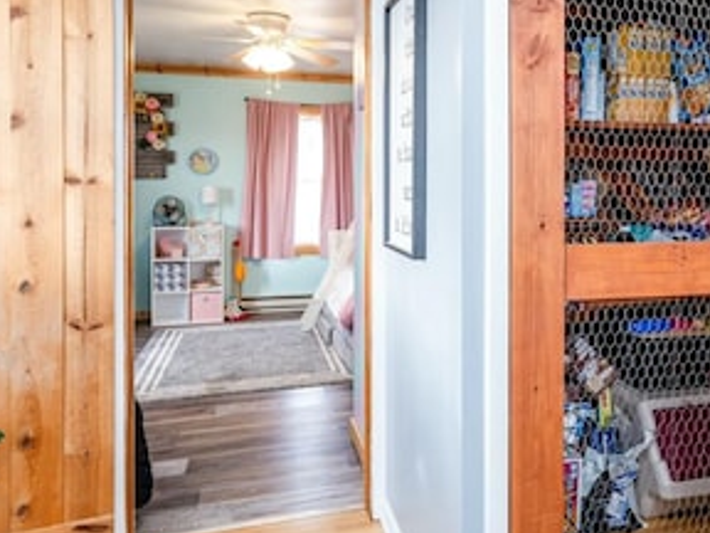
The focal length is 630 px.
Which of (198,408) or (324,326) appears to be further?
(324,326)

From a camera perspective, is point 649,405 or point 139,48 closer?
point 649,405

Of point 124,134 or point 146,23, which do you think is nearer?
point 124,134

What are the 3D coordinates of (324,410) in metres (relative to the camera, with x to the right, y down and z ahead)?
(-0.13, 0.79, 3.85)

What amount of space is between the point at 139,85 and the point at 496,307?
5.74m

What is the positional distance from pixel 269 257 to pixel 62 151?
4.44 meters

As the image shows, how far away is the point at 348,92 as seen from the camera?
670 cm

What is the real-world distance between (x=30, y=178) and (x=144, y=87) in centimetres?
444

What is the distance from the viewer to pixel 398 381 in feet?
7.57

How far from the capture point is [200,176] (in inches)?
259

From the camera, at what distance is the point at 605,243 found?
60.2 inches

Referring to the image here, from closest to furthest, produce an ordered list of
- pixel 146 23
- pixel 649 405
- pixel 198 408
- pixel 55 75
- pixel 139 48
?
pixel 649 405 < pixel 55 75 < pixel 198 408 < pixel 146 23 < pixel 139 48

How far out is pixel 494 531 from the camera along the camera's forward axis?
1.56m

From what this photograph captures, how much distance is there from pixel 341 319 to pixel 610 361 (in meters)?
3.24

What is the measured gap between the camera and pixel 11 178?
7.45ft

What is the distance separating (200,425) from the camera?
3.77 metres

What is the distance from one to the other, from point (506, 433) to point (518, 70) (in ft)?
2.84

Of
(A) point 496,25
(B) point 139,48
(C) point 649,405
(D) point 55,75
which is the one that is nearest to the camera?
(A) point 496,25

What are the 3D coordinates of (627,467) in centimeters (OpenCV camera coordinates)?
(78, 56, 177)

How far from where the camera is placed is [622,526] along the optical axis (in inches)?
70.5

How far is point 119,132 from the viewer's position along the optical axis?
92.0 inches

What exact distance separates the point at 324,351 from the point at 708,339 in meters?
3.65

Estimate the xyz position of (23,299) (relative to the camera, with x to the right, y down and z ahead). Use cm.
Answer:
(-103, 8, 232)
